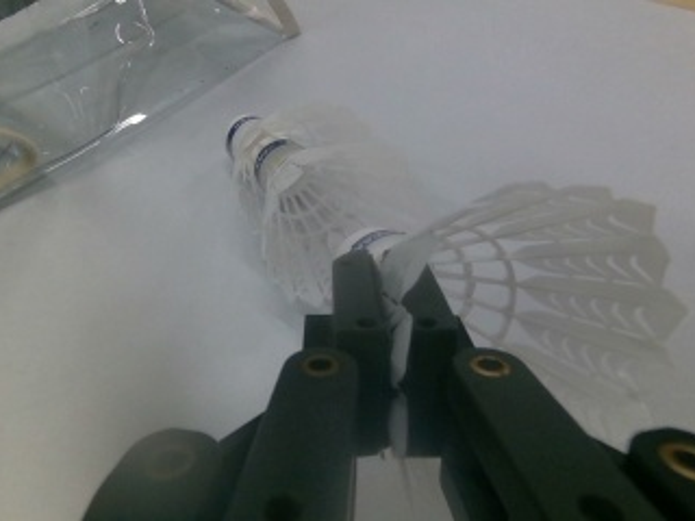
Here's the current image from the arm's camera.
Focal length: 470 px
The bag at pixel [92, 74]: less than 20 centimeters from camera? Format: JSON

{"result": false}

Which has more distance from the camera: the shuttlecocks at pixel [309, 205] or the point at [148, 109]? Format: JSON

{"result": "point at [148, 109]"}

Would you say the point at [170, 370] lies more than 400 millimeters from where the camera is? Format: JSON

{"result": false}

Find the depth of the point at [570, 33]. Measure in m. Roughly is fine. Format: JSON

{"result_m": 0.26}

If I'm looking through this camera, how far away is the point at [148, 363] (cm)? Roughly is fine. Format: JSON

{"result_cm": 18}

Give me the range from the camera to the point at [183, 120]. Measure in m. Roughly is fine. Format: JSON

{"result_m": 0.28}

